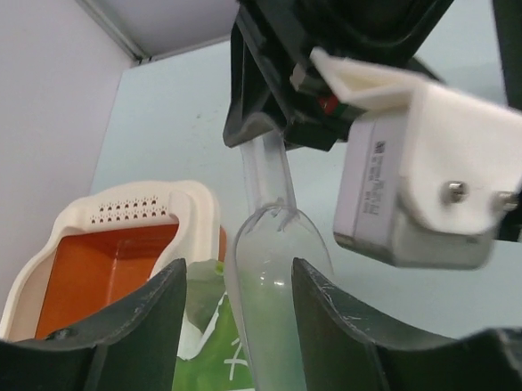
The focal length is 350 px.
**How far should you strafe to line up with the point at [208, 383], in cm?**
2.2 cm to the left

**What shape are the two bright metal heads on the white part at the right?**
Round

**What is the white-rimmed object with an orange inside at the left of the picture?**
A plastic basket or bin

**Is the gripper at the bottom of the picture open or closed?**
The gripper is open, with a gap between its two black fingers.

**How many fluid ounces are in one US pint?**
16 fluid ounces

